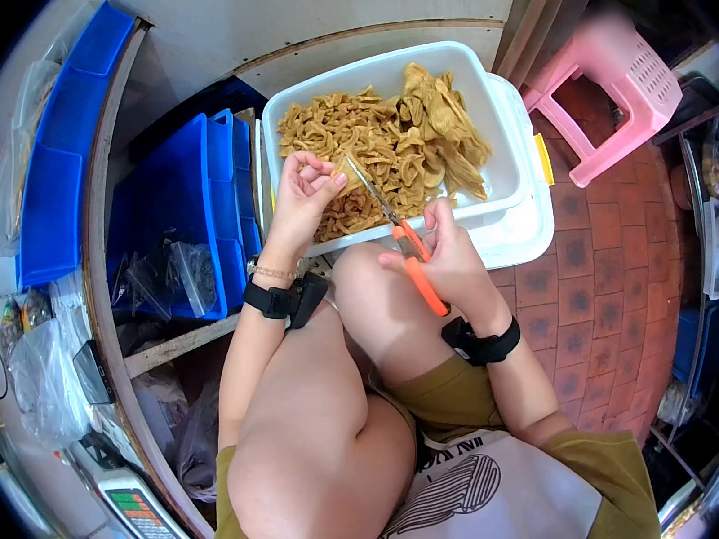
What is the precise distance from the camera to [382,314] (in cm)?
35.2

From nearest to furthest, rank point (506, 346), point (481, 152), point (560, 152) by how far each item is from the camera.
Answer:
1. point (506, 346)
2. point (481, 152)
3. point (560, 152)

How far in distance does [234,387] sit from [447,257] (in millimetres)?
269

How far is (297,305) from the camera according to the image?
32.5 centimetres

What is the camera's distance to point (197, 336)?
38.5 cm

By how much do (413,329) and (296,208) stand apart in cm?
20.3

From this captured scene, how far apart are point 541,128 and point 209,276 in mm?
996

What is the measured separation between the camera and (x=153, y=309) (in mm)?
488

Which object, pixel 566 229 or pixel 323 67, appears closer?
pixel 323 67

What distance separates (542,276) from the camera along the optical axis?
717 mm

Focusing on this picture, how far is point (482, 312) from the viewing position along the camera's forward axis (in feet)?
0.878

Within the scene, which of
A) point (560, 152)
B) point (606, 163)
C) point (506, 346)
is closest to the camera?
point (506, 346)

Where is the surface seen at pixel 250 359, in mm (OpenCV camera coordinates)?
(-118, 96, 268)

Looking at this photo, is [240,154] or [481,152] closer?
[481,152]

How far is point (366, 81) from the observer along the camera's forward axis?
42.7 cm

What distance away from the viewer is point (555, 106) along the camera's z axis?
516mm

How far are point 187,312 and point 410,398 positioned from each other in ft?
1.581

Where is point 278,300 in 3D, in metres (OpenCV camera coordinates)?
(-0.089, 0.033, 0.292)

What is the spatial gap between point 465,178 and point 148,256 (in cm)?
66.1

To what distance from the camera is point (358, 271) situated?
1.195ft

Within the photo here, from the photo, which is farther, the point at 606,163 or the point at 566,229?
the point at 566,229

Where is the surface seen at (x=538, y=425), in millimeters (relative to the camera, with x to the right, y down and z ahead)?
(224, 195, 250)

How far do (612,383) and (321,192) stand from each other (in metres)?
1.204
